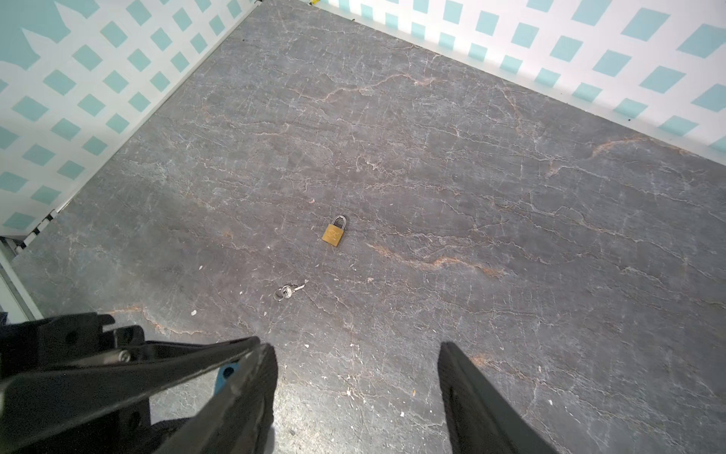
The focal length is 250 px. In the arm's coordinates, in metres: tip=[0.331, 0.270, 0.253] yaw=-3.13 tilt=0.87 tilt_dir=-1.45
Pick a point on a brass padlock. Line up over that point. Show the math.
Brass padlock: pixel (334, 232)
Going straight down, the gripper lands at: (379, 340)
Gap right in the image ≈ -0.058 m
Gap up in the image ≈ 0.131 m
Image right, in the arm's axes = (cos(yaw), sin(yaw)) = (cos(-3.13), sin(-3.13)) = (-1.000, -0.012)
Image up, in the arm's axes = (-sin(yaw), cos(yaw)) = (0.012, -1.000)
Move = gap right × image right + gap up × image up = -0.058 × (-1.000, -0.012) + 0.131 × (0.012, -1.000) = (0.060, -0.130) m
Target = tip + move = (0.331, 0.270) + (0.060, -0.130) = (0.391, 0.140) m
Length of the move = √(0.060² + (-0.130)²) = 0.143 m
Lined up already (within 0.02 m)? 0.143 ≥ 0.02, so no
